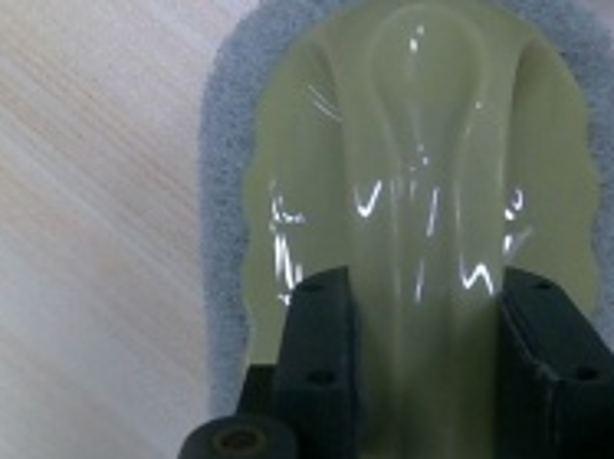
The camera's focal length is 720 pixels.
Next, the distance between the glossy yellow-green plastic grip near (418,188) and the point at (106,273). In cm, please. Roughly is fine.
They're about 10 cm apart.

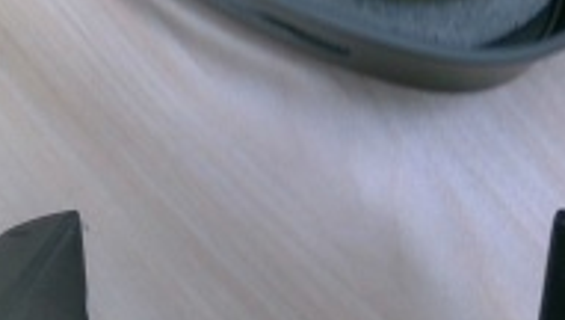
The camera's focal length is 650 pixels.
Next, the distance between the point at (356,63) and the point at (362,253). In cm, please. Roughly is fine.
They're about 5 cm apart.

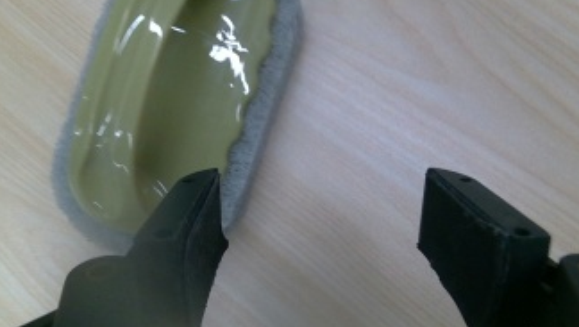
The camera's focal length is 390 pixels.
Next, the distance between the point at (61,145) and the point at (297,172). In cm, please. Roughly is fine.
They're about 11 cm apart.

